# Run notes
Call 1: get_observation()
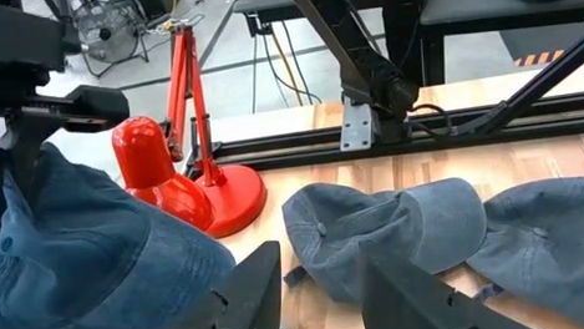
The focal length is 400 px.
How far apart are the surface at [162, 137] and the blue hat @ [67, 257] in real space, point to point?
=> 19.9 centimetres
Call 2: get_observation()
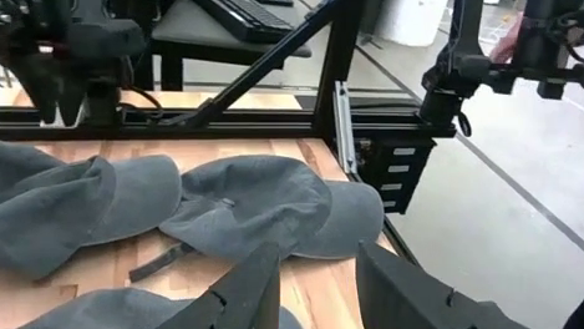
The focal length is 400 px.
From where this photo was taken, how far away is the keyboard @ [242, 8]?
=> 100.7 centimetres
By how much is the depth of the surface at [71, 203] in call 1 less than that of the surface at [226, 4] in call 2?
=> 71.5 centimetres
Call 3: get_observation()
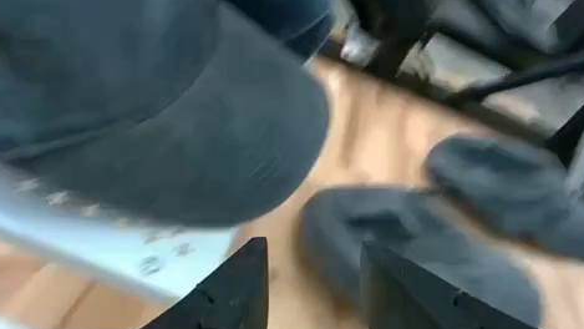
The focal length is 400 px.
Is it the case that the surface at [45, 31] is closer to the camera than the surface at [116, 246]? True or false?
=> true
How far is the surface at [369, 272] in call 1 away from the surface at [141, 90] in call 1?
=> 350.4 centimetres
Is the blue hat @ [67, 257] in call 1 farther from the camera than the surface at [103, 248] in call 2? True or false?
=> false
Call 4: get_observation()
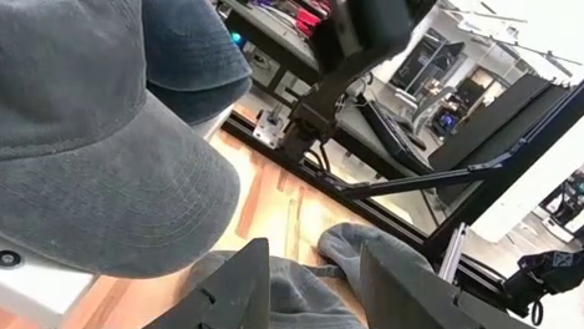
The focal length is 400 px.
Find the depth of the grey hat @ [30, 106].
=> 14.4 centimetres
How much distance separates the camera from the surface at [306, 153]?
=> 80.1 centimetres
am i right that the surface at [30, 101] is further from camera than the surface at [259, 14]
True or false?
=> false
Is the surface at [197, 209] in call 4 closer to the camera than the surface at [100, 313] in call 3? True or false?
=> true
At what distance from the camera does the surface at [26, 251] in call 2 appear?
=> 36.6 centimetres
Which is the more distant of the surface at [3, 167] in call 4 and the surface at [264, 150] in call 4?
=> the surface at [264, 150] in call 4
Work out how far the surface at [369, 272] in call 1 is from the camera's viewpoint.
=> 9.2 centimetres
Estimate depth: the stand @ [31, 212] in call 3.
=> 18.5 centimetres
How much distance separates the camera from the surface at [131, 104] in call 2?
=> 67.4 centimetres
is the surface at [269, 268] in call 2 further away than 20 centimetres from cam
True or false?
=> false
